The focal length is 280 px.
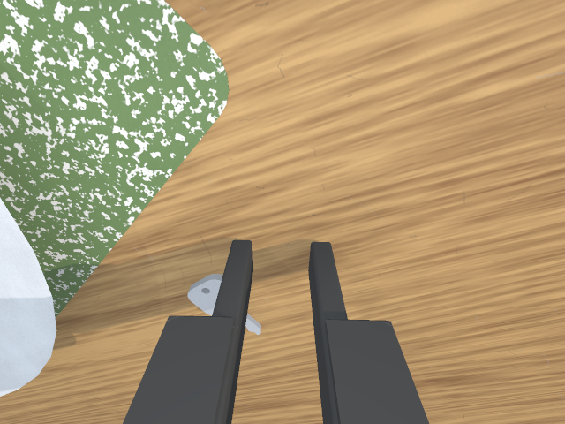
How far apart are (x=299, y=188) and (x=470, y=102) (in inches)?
2.38

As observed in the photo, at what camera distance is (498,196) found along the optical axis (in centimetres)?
10.4

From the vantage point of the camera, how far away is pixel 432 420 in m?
0.206

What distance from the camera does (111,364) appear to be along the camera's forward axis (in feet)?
0.568

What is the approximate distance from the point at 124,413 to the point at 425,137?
0.271 m

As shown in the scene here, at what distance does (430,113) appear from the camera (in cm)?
8.8

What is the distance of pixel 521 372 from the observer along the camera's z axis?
0.553ft

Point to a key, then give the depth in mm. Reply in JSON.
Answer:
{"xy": [207, 296], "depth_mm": 132}

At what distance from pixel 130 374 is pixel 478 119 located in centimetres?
22.9

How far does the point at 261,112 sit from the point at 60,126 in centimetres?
6.8

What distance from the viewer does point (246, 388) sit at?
0.186 meters

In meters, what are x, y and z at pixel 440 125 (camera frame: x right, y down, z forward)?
(0.052, -0.028, 0.090)

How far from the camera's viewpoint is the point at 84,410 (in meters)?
0.209

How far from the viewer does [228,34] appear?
78mm

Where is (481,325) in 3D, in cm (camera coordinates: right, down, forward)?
(10.4, 5.9, 14.5)
